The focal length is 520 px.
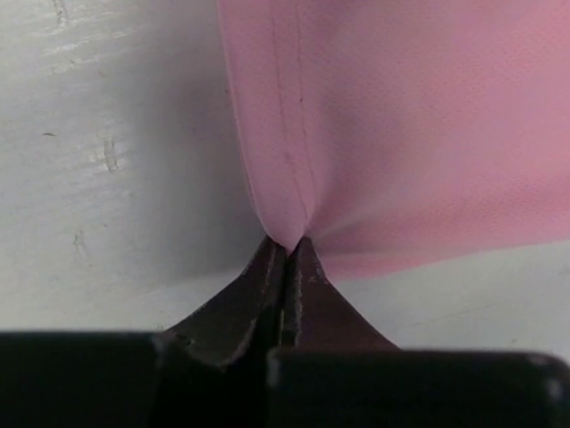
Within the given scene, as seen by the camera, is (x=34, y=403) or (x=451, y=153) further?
(x=451, y=153)

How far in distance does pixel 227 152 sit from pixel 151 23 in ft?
0.121

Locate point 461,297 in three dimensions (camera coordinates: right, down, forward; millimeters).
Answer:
(61, 29, 178)

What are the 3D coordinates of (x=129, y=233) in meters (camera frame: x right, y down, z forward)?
(-0.042, 0.005, 0.143)

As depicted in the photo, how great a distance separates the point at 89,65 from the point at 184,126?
0.085 ft

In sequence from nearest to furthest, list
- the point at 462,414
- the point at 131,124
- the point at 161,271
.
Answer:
the point at 462,414 < the point at 131,124 < the point at 161,271

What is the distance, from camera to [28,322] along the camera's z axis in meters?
0.152

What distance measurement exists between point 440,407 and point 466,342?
6.78 inches

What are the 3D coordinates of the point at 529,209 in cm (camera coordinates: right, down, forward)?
(7.9, -0.1, 16.3)

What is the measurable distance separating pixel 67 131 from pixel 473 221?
4.71 inches

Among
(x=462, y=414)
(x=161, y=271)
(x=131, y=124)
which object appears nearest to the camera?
(x=462, y=414)

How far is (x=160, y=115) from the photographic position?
12.9cm

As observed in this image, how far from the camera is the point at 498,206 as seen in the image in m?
0.160

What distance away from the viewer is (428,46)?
13.0 cm

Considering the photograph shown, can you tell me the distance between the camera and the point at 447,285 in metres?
0.174

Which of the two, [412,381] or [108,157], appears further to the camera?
[108,157]

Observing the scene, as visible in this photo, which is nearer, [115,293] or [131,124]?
[131,124]

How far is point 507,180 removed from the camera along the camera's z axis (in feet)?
0.508

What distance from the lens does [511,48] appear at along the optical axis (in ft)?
0.435

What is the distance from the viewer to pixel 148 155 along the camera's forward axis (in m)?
0.133

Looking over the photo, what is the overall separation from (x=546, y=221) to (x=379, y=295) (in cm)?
6.1

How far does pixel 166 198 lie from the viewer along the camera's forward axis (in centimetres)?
14.0
